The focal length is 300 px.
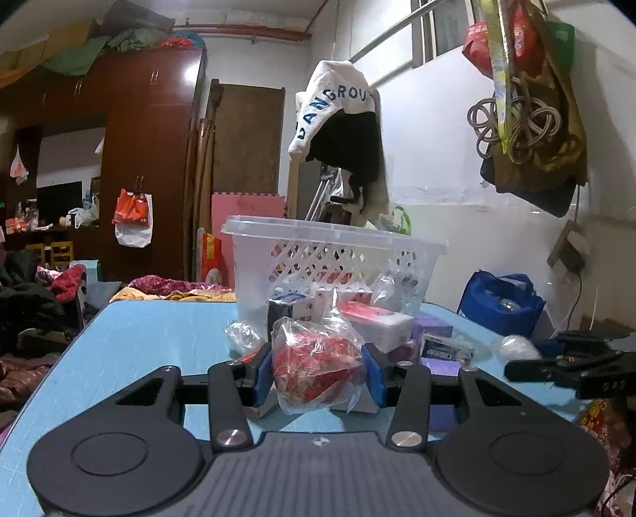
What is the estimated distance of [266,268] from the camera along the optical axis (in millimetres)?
306

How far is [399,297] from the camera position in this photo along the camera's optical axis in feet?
1.206

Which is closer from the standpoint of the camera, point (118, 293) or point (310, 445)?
point (310, 445)

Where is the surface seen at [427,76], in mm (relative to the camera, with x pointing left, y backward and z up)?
(-472, -1009, 898)

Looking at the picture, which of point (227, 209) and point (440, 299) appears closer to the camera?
point (440, 299)

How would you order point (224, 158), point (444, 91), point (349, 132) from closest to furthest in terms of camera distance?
point (444, 91) < point (349, 132) < point (224, 158)

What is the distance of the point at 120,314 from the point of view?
327mm

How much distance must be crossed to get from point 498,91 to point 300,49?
3002 mm

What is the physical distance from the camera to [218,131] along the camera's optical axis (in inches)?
98.81

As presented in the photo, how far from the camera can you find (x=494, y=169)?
1.867ft

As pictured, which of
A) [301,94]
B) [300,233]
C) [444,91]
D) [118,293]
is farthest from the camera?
[301,94]

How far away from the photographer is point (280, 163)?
2.818 m

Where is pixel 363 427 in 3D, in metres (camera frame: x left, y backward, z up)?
(-0.032, -0.196, -0.105)

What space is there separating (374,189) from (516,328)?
1.090 metres

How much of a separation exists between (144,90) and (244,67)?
1135 millimetres

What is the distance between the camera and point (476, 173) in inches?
33.81

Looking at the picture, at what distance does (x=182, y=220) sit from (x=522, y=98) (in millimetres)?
2320

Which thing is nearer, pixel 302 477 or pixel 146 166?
pixel 302 477

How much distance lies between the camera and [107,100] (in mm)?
1648

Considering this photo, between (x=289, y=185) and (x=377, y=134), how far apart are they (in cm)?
161.0

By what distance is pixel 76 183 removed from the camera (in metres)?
1.935

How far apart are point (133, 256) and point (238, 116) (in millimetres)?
1665

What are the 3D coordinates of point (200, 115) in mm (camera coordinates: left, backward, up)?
(1147, -2377, 1614)
